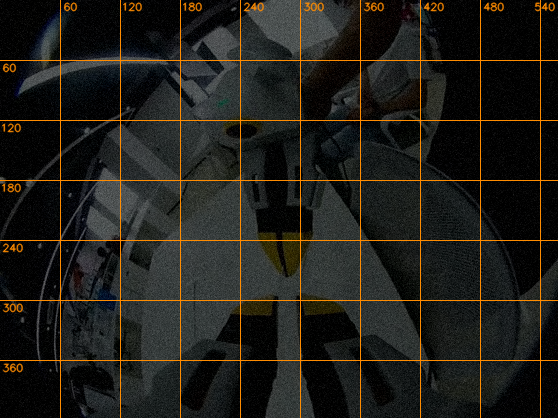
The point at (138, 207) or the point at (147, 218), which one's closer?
Pretty sure it's the point at (147, 218).

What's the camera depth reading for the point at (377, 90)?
The point at (377, 90) sits about 26.5in away.

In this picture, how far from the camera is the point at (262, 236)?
Somewhere near 7.0in.

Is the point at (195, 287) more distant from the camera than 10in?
Yep.

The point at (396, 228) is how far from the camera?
Around 11.4in.

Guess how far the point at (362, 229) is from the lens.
It's about 14.8in away.

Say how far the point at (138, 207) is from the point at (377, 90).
~219.8in

